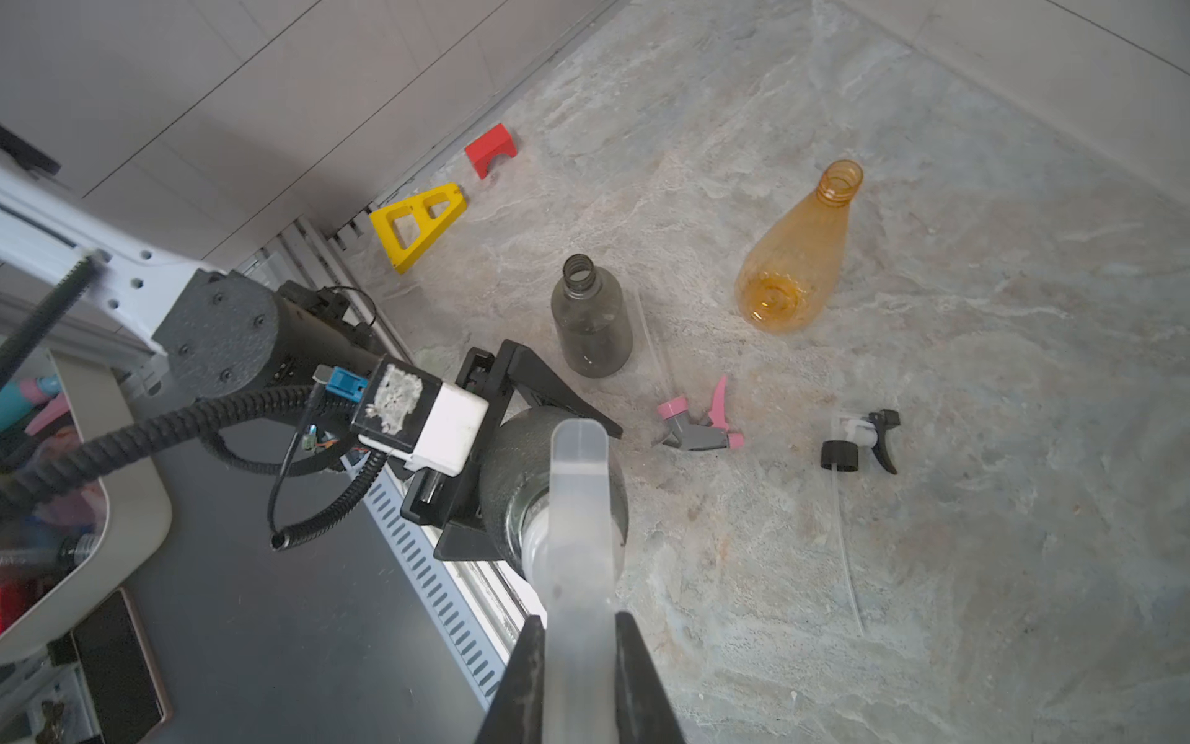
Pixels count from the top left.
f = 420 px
direction to move the grey bottle at (589, 308) to reach the orange bottle at (787, 277), left or right: right
The answer for where the pink nozzle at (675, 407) is vertically in the image relative to the orange bottle at (787, 277) is down.
